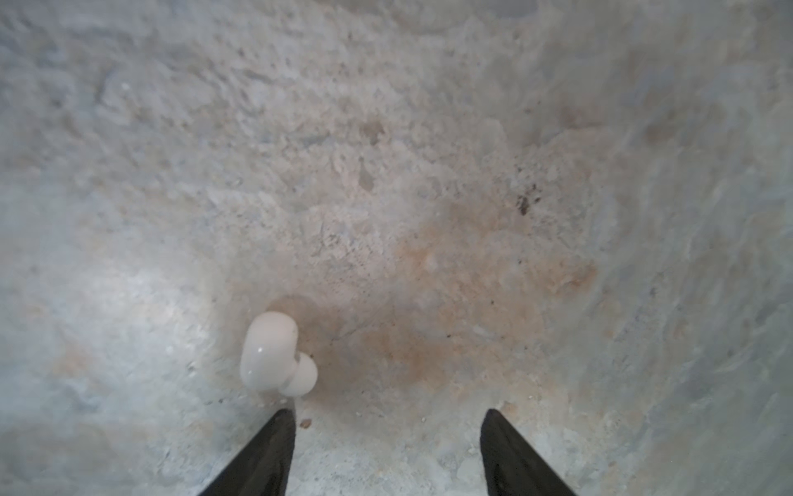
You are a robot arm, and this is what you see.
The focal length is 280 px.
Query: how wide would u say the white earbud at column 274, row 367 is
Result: 21 millimeters
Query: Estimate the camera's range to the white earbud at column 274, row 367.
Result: 90 millimeters
